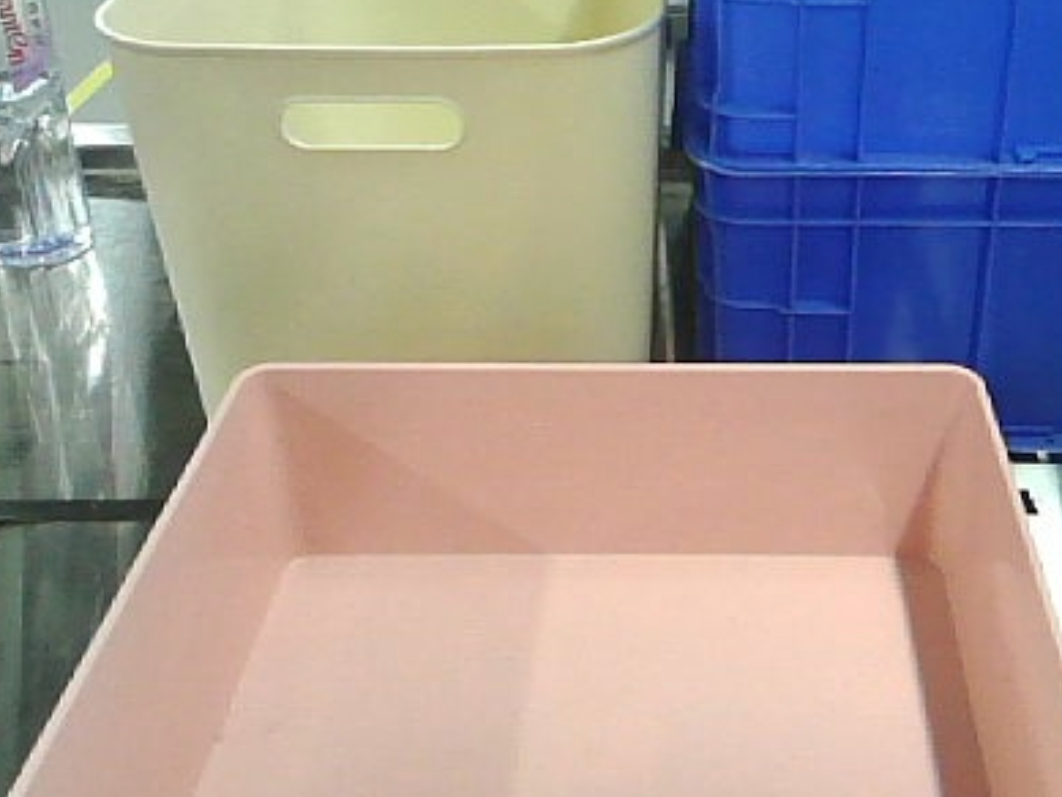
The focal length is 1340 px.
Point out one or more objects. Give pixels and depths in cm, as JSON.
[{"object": "cream plastic basket", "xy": [378, 116], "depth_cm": 94.8}]
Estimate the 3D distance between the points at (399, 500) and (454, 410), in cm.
5.6
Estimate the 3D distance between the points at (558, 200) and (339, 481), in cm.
16.1
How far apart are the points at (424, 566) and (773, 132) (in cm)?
25.5
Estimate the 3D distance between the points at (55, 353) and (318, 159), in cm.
30.4
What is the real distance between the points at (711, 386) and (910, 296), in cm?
12.3
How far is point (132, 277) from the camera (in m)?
0.862
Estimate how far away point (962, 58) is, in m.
0.595
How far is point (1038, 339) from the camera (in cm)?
66.1
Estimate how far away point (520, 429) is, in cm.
59.4
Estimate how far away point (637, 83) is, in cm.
59.6
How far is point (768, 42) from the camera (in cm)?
59.6
